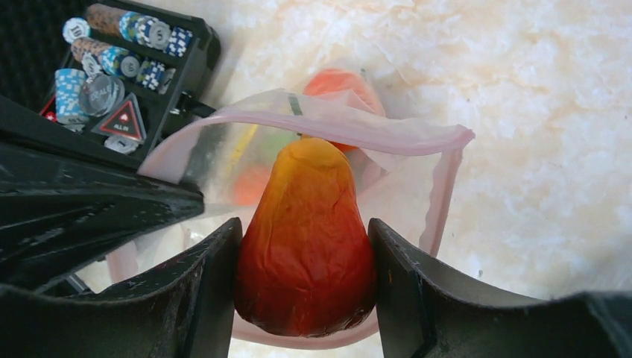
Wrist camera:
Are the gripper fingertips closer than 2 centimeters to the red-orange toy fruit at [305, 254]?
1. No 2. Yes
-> 1. No
